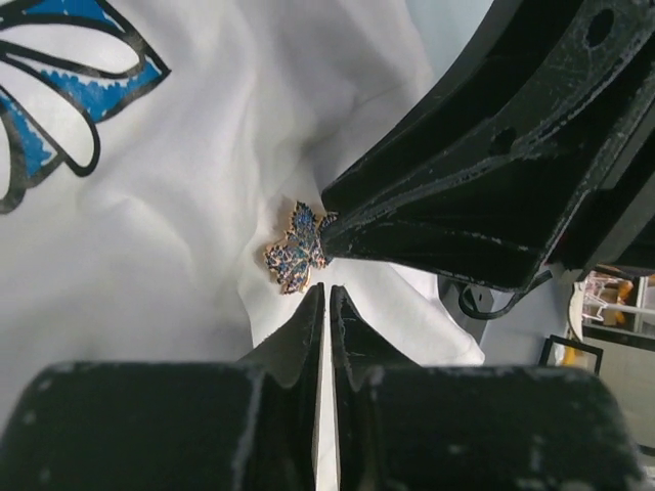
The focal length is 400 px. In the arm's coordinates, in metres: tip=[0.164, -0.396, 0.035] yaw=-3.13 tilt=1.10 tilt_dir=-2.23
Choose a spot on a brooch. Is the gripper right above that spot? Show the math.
Brooch: at (297, 251)
Going straight down, the gripper lands at: (276, 286)
Offset right in the picture: about 0.011 m
Offset up in the picture: about 0.014 m
Picture right, in the arm's axes = (cos(yaw), sin(yaw)) = (cos(-3.13), sin(-3.13)) = (-1.000, -0.012)
Picture up, in the arm's axes = (-sin(yaw), cos(yaw)) = (0.012, -1.000)
Move = offset right * picture right + offset up * picture up = 0.011 * (-1.000, -0.012) + 0.014 * (0.012, -1.000) = (-0.011, -0.014) m
New position = tip + move = (0.164, -0.396) + (-0.011, -0.014) = (0.153, -0.410) m
Length of the move = sqrt((-0.011)^2 + (-0.014)^2) = 0.018 m
Lined up (within 0.02 m)? 0.018 < 0.02, so yes
